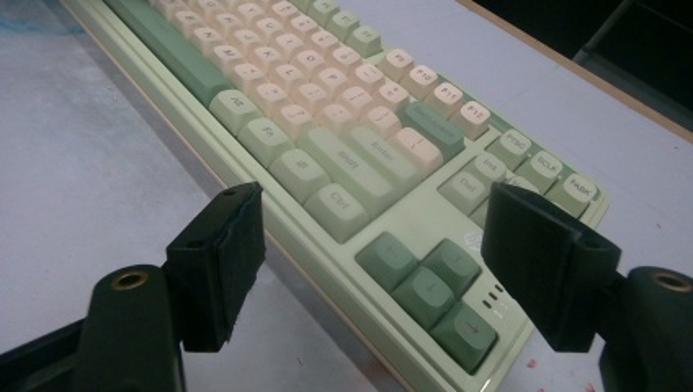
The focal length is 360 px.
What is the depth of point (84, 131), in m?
0.169
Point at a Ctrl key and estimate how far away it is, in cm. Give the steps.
Position in the image: (332, 208)
Edge pixels: (317, 191), (357, 231)
Span in the image = sqrt((357 - 317)^2 + (231 - 191)^2) = 57 px
Real span: about 2.3 cm
Distance from the camera = focal length * real span / span in the image = 360 * 2.3 / 57 = 14.5 cm
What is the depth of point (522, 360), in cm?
15.2
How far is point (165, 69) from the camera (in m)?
0.179
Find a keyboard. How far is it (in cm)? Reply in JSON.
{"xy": [309, 110], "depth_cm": 17.9}
